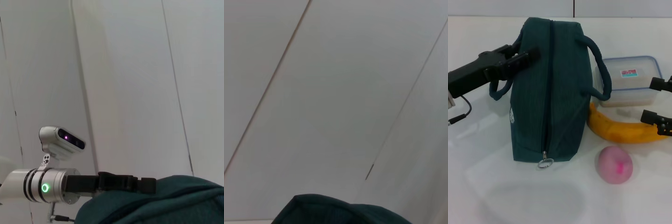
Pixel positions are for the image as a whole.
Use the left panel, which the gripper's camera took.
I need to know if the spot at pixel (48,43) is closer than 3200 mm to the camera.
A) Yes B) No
A
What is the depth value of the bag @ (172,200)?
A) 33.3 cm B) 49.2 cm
A
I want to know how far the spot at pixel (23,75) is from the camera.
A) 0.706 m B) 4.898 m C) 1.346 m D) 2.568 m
C
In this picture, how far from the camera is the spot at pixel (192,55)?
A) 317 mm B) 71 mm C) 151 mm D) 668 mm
D
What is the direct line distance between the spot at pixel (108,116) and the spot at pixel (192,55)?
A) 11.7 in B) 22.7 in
B
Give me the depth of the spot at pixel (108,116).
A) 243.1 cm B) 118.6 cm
B
